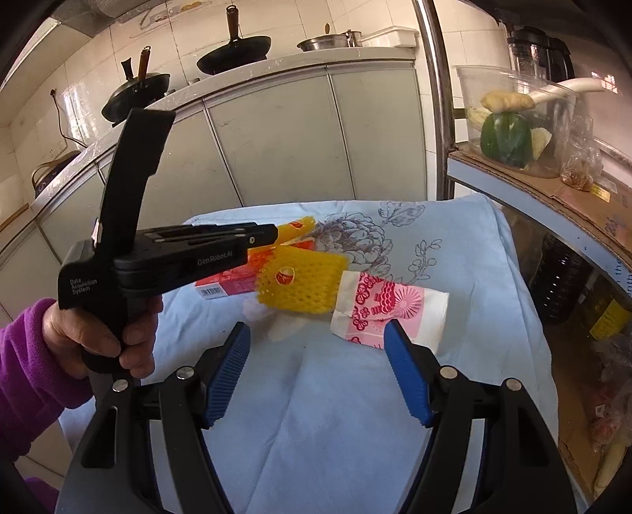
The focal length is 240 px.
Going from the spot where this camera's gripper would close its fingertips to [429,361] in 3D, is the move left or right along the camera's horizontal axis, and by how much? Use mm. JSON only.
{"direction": "right", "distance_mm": 43}

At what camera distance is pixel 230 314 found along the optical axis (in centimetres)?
23.2

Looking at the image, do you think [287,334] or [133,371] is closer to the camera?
[133,371]

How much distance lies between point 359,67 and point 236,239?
0.82 m

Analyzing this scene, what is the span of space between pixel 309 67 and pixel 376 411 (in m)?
0.82

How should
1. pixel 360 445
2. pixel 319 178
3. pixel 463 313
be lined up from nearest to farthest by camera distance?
pixel 360 445
pixel 463 313
pixel 319 178

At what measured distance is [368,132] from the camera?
2.498ft

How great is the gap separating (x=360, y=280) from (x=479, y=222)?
0.16 meters

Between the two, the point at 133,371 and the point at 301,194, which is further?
the point at 301,194

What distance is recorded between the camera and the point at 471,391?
0.200 ft

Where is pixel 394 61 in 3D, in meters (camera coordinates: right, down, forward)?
(0.279, -0.722, 0.625)

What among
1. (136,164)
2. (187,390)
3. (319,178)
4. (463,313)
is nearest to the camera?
(187,390)

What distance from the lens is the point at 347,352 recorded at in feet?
0.57

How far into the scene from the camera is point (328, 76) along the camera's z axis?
1.990 ft

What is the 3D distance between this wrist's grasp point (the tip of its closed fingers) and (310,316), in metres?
0.08

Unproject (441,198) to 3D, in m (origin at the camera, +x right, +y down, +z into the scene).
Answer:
(0.244, -0.122, 0.421)

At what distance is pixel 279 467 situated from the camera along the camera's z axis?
0.11 metres

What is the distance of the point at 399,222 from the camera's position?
10.24 inches

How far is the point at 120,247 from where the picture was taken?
0.09 meters

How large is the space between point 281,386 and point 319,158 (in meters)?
0.74

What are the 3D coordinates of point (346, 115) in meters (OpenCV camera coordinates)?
(0.098, -0.482, 0.702)

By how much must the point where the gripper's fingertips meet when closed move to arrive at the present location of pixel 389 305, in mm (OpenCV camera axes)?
(51, -5, 38)

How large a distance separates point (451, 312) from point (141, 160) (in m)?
0.23

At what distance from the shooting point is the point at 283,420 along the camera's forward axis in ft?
0.47

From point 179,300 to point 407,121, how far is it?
36.99 inches

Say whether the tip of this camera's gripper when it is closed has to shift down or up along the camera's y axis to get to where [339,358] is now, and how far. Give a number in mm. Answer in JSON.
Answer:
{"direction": "down", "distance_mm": 37}

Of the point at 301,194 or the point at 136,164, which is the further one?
the point at 301,194
